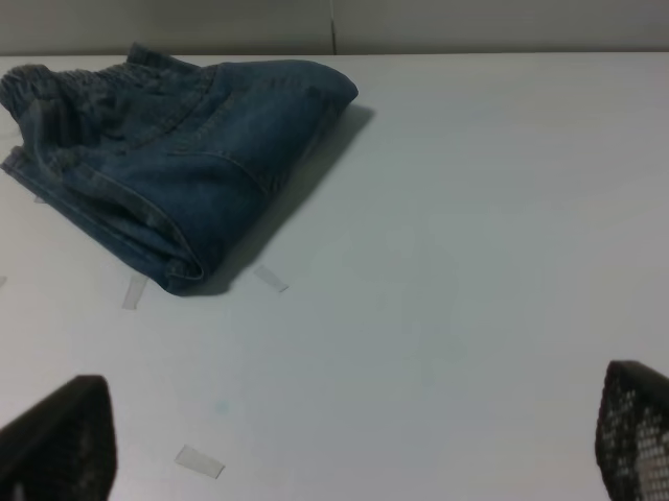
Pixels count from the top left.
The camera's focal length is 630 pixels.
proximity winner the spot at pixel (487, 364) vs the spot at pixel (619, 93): The spot at pixel (487, 364)
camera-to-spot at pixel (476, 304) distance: 43.7 cm
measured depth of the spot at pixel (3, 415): 40.6 cm
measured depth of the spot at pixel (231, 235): 46.0 cm
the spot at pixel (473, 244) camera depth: 47.3 cm
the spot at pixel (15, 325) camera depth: 45.6 cm
